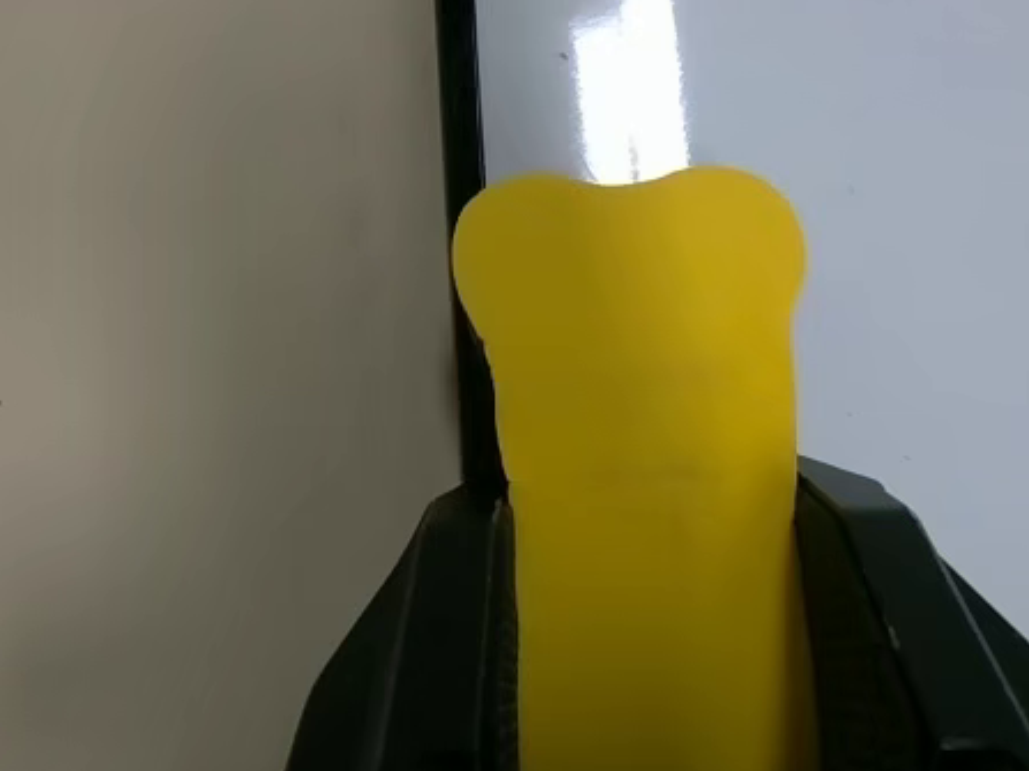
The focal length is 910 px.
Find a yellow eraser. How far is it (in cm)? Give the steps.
Pixel: (627, 304)
Opposite edges: (515, 509), (793, 498)
Span in the image = sqrt((793 - 515)^2 + (509 - 498)^2) = 278 px
Real span ≈ 2.6 cm
Distance = focal length * real span / span in the image = 910 * 2.6 / 278 = 8.5 cm
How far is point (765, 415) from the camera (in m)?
0.09
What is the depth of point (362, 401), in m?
0.12
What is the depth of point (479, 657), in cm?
6.6
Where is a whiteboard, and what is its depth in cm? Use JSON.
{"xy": [944, 113], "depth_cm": 10.7}
